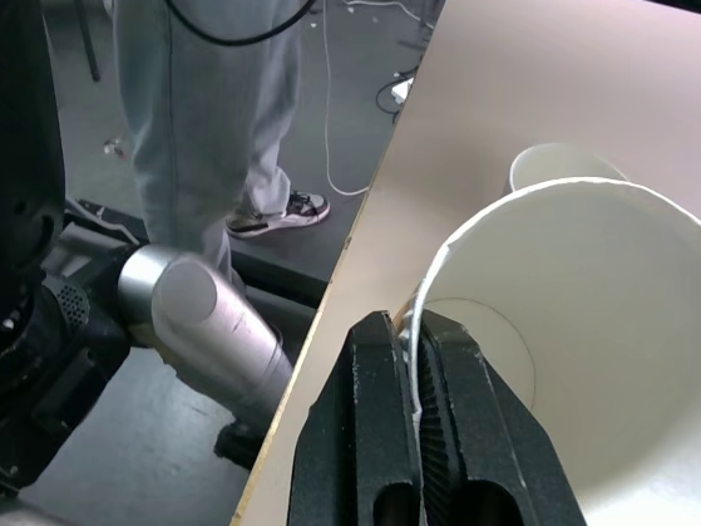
Estimate the real-world distance between the spot at (26, 279) and the spot at (415, 319). Measure in meters. Use a full sentence.
The vector from the spot at (26, 279) to the spot at (415, 319) has a length of 0.254 metres.

Estimate depth: the spot at (415, 319). Measure in meters. Use a full sentence.
The spot at (415, 319) has a depth from the camera of 0.081 metres.

In three-dimensional space, how far apart are the spot at (102, 322) and the spot at (25, 283) in meters? Use a full sentence.
Between the spot at (102, 322) and the spot at (25, 283), the distance is 0.100 metres.

I'd like the distance from the camera to the spot at (435, 404). Measure in meters. Use a full sentence.
The depth of the spot at (435, 404) is 0.067 metres.

Say the depth of the spot at (25, 283). Measure in meters. Use a full sentence.
The distance from the camera to the spot at (25, 283) comes out to 0.260 metres.

How much distance separates the camera from the spot at (102, 322) in meters? Use a full sentence.
The distance between the lens and the spot at (102, 322) is 0.355 metres.

Range to the spot at (227, 175) in meters? Use a full sentence.
The spot at (227, 175) has a depth from the camera of 0.781 metres.

At what distance from the camera does the spot at (459, 156) appear in meters? Use a full sentence.
The depth of the spot at (459, 156) is 0.401 metres.

